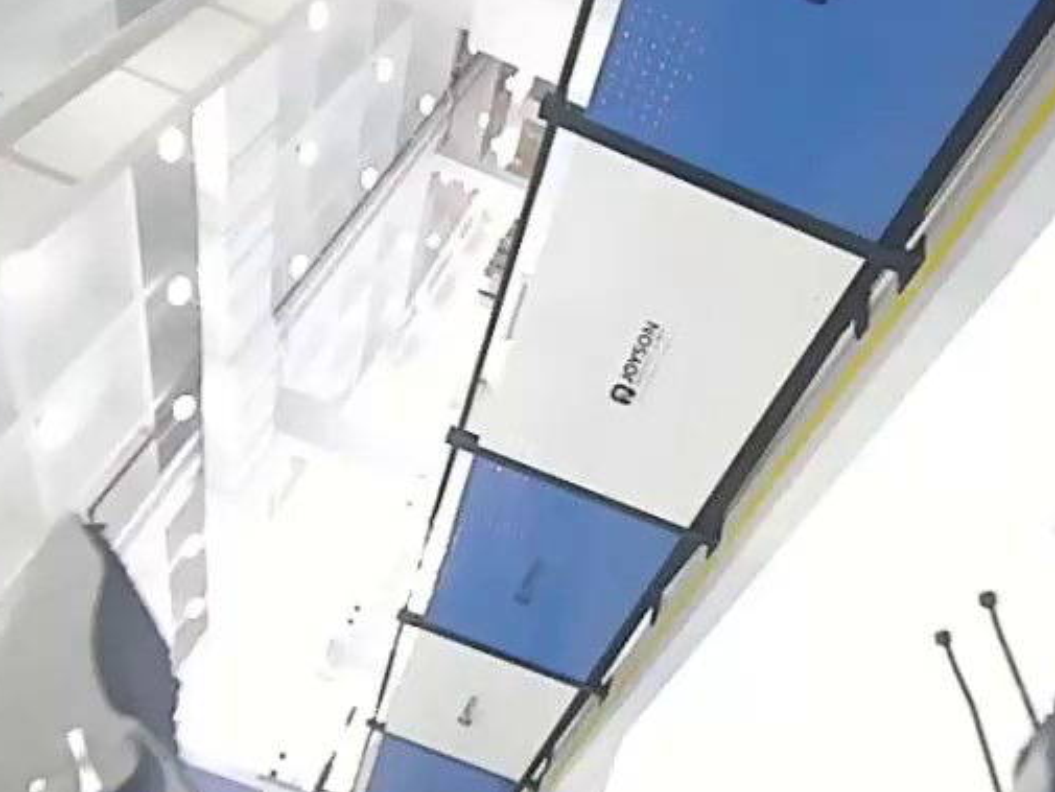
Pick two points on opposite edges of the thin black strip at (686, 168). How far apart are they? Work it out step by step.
Actual span ~ 110.1 cm
Edges: (541, 103), (901, 266)
Span in pixels = sqrt((901 - 541)**2 + (266 - 103)**2) = 395 px
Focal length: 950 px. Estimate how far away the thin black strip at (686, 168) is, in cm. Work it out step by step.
Depth = focal length * actual span / span in pixels = 950 * 110.1 / 395 = 264.8 cm
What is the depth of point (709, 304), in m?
2.899
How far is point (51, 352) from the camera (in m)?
7.604
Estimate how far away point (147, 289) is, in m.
8.222
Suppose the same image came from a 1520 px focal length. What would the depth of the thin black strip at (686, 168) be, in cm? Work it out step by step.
Depth = focal length * actual span / span in pixels = 1520 * 110.1 / 395 = 423.7 cm
